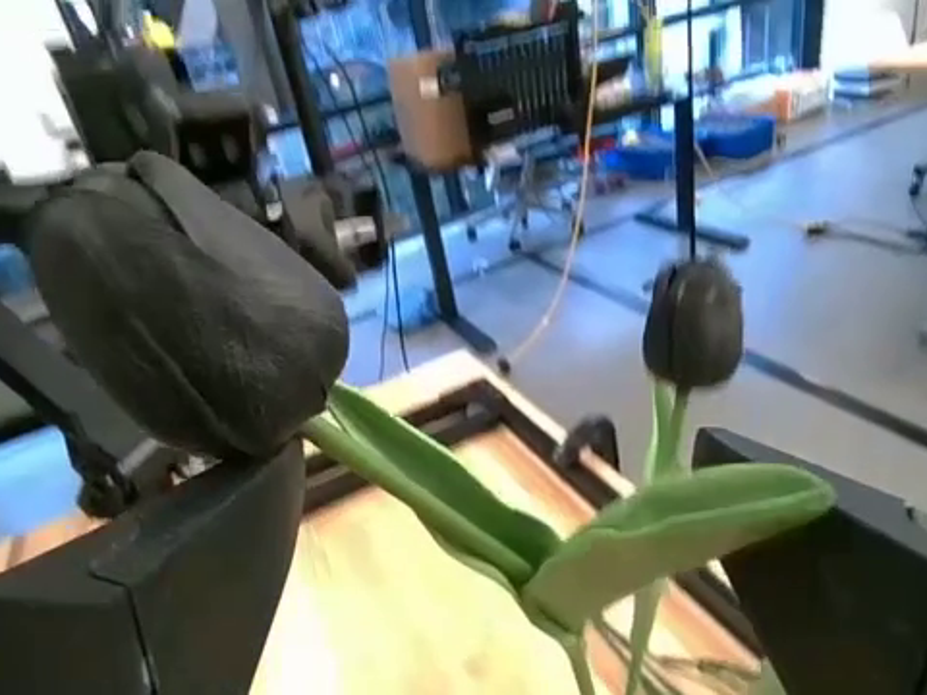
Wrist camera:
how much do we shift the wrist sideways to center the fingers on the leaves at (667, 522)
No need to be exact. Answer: Should be 2 cm to the right.
